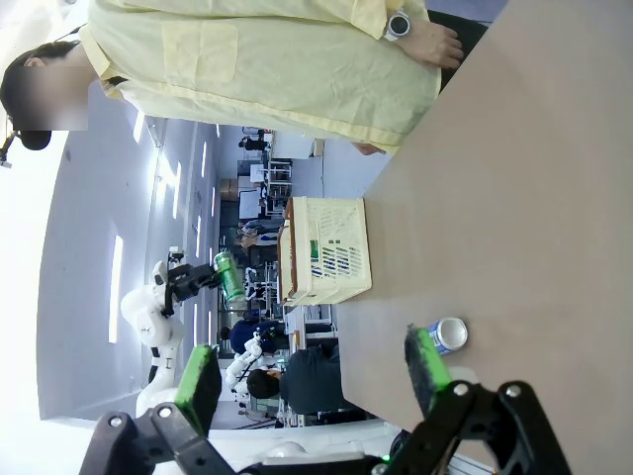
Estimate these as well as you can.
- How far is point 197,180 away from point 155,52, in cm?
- 441.7 cm
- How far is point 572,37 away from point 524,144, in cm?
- 13.6 cm
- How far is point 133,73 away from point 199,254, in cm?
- 431.7 cm
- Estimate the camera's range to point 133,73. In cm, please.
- 53.9 cm
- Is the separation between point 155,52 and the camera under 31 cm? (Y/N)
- N
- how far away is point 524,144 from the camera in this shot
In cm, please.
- 33.6 cm
